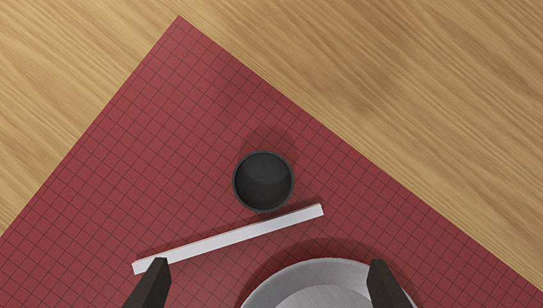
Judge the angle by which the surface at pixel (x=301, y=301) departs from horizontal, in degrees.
0
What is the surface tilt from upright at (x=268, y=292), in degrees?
67
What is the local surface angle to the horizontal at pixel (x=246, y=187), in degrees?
0
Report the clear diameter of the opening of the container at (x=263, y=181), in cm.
4.1
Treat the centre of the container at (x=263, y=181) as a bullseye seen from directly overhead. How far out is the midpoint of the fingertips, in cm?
3.6
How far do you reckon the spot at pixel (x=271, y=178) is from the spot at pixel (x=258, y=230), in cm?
4.1
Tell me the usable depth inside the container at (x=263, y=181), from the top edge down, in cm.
1.8
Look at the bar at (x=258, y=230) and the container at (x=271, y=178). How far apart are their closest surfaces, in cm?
0.8
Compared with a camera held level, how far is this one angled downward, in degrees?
87
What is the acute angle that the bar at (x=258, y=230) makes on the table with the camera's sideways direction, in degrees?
17
